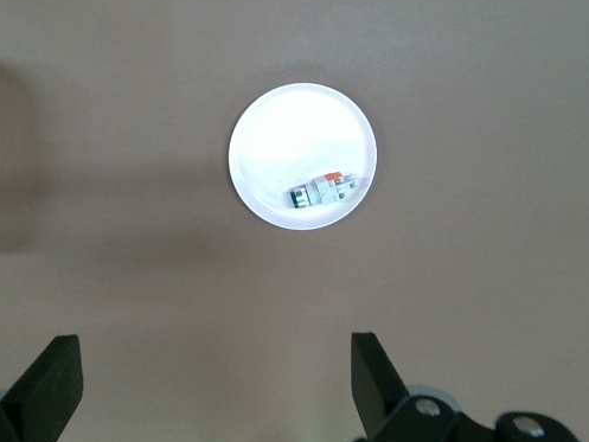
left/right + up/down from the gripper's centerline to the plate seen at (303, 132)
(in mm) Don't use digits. Right by eighty-eight millimetres / up by sixty-five millimetres
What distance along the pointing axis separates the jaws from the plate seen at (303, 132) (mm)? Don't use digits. Four hundred thirty millimetres
